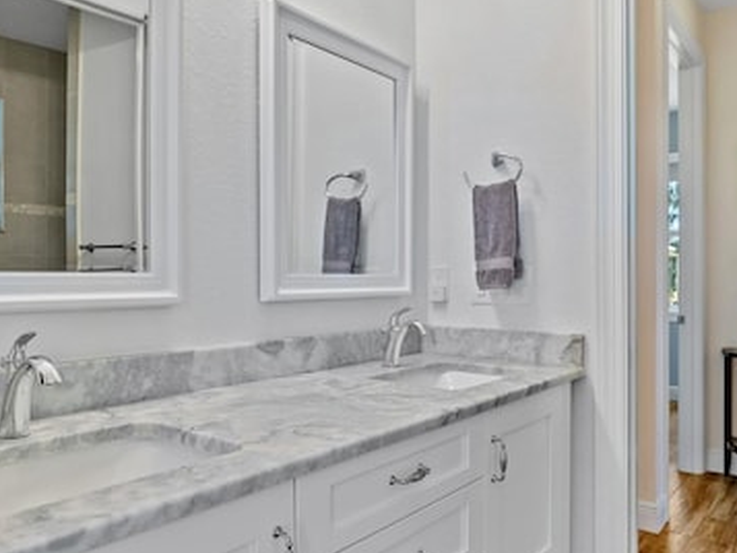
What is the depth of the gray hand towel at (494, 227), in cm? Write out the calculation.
Edges: (493, 182), (500, 290)
True size ≈ 33.4 cm
Size in the image = √((500 - 493)² + (290 - 182)²) = 108 px
Focal length ≈ 660 px
Distance from the camera = focal length · true size / size in the image = 660 · 33.4 / 108 = 204.1 cm
